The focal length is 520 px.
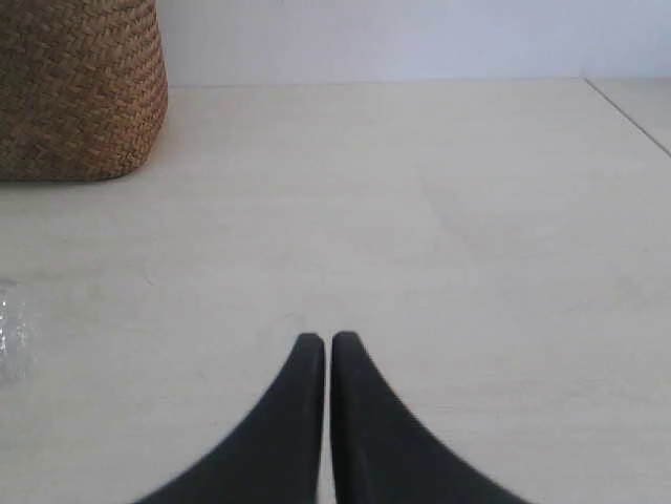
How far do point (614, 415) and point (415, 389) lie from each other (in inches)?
4.08

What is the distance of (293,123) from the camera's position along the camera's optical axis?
22.07 inches

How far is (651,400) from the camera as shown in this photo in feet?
0.92

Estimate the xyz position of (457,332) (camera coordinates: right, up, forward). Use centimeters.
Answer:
(7.7, -6.3, 32.1)

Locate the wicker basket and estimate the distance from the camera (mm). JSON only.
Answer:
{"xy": [80, 90], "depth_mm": 402}

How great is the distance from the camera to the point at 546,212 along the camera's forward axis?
0.42 meters

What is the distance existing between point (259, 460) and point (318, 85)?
0.61m

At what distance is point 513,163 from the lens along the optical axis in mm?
487

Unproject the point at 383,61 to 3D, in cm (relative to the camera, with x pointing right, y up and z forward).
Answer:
(6.0, 20.4, 62.7)

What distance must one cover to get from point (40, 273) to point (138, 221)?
80mm

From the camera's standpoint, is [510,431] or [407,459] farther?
[510,431]

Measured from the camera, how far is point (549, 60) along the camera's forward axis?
64.4 cm

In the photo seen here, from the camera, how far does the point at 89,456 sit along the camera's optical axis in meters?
0.26

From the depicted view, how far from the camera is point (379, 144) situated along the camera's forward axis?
0.52 meters

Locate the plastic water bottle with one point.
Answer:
[14, 336]

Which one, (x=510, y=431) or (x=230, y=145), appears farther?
(x=230, y=145)

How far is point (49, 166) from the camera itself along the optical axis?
44.2 centimetres

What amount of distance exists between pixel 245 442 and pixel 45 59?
0.39 m
